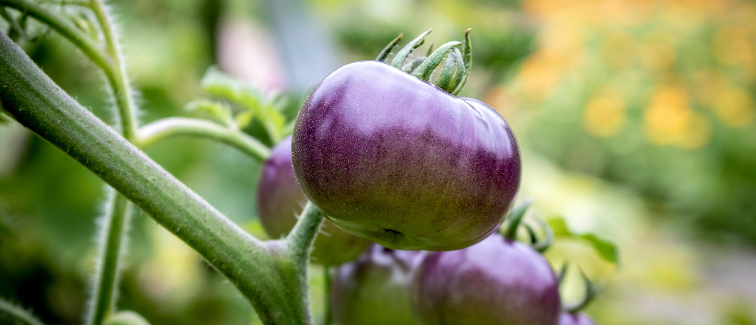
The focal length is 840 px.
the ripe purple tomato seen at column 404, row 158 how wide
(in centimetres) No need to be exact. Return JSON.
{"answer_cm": 6}

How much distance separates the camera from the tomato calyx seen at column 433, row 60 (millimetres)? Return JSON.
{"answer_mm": 230}

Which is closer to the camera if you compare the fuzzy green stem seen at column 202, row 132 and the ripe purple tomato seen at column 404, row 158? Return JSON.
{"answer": "ripe purple tomato"}

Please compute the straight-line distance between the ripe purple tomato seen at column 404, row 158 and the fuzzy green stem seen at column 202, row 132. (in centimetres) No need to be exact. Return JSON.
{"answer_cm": 14}

